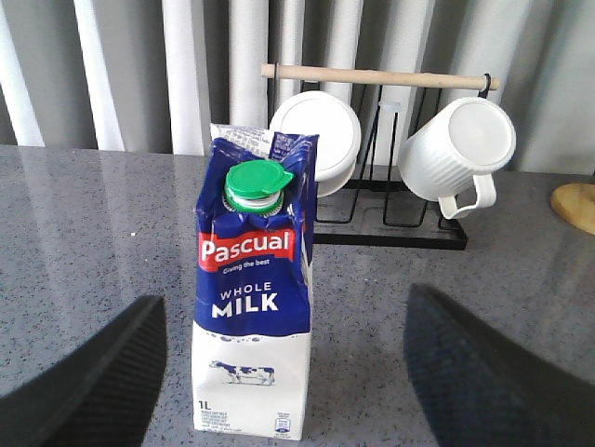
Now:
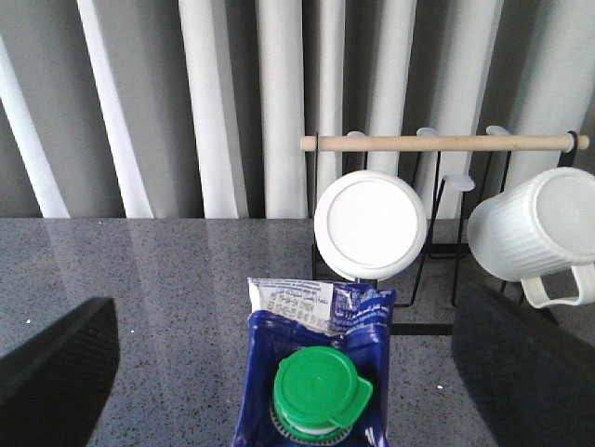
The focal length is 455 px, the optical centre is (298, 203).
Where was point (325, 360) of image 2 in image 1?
[263, 165]
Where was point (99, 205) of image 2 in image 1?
[73, 137]
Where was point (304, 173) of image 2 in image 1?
[266, 112]
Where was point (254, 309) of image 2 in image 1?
[213, 139]
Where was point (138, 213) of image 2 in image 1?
[110, 145]
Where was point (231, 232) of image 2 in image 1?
[196, 165]
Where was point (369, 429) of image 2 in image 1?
[289, 206]
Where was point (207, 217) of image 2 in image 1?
[175, 152]
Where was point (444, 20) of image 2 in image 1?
out of view
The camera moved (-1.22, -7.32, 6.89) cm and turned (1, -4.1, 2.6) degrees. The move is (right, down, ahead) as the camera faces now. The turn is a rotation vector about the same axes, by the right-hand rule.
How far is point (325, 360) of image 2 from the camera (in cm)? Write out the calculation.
Match in image 1: (263, 165)
Lens distortion: small
With the camera's turn undone = (263, 165) rotated by (-1, 4.1, -2.6) degrees = (294, 174)
Disparity in y = 174 - 360 = -186 px
Pixels from centre = 174 - 203 = -29 px
Depth = (focal length * move down - pixels from centre * move ahead) / disparity = (455 * (-7.32) - (-29) * 6.89) / (-186) = (-3330.6 - (-199.81)) / (-186) = -3130.79 / (-186) = 16.8 cm
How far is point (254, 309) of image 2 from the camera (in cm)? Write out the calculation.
Match in image 1: (213, 139)
Lens distortion: small
With the camera's turn undone = (213, 139) rotated by (-1, 4.1, -2.6) degrees = (244, 151)
Disparity in y = 151 - 309 = -158 px
Pixels from centre = 151 - 203 = -52 px
Depth = (focal length * move down - pixels from centre * move ahead) / disparity = (455 * (-7.32) - (-52) * 6.89) / (-158) = (-3330.6 - (-358.28)) / (-158) = -2972.32 / (-158) = 18.8 cm
